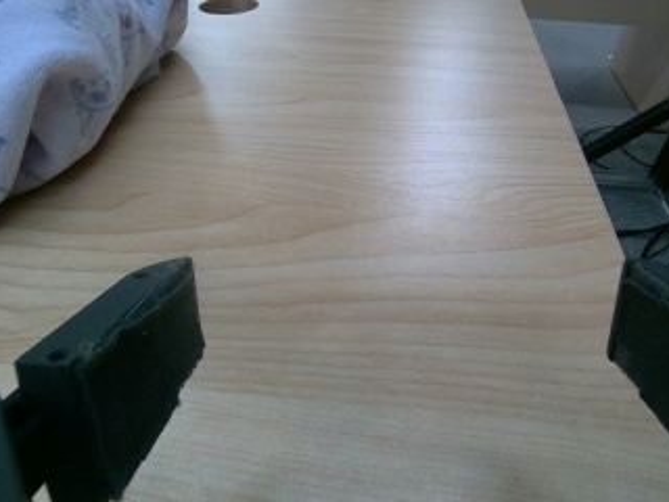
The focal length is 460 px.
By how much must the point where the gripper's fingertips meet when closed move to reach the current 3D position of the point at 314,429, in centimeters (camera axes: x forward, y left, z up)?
(1.3, 2.2, -4.2)

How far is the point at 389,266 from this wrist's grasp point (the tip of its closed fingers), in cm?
5.7

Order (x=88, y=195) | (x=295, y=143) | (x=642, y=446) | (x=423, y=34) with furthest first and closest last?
(x=423, y=34)
(x=295, y=143)
(x=88, y=195)
(x=642, y=446)

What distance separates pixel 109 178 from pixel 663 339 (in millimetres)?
216

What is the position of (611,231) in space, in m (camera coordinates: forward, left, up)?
(0.179, -0.114, 0.008)

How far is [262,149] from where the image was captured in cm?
22.9

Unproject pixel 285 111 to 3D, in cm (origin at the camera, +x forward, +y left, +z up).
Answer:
(25.7, 2.7, 7.8)

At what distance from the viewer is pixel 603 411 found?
0.125m

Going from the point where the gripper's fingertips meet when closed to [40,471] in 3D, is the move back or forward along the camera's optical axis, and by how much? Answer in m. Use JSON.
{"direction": "back", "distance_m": 0.050}

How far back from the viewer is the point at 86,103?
201 mm

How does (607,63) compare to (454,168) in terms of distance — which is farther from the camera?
(607,63)

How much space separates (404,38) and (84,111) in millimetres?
234

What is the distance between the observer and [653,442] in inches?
4.63

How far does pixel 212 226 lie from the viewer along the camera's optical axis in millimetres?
187

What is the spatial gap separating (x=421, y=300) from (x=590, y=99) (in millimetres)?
2103

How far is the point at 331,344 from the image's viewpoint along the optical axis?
14.5 centimetres

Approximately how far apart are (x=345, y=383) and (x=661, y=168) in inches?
68.35

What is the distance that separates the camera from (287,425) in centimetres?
12.6

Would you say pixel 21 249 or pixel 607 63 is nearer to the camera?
pixel 21 249

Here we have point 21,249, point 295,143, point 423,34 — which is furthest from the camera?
point 423,34

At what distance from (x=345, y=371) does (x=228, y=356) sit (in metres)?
0.036

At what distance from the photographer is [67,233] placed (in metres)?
0.186

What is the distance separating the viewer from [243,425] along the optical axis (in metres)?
0.126

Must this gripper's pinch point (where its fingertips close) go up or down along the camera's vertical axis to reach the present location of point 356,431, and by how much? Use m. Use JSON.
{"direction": "down", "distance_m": 0.043}

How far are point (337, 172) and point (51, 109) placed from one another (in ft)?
0.395

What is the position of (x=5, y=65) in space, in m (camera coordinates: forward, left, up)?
(0.174, 0.120, 0.068)

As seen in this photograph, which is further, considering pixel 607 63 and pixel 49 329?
pixel 607 63
